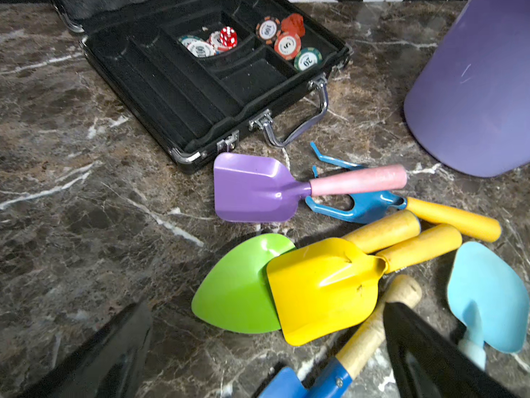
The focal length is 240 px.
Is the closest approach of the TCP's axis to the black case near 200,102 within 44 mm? No.
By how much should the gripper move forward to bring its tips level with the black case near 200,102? Approximately 9 in.
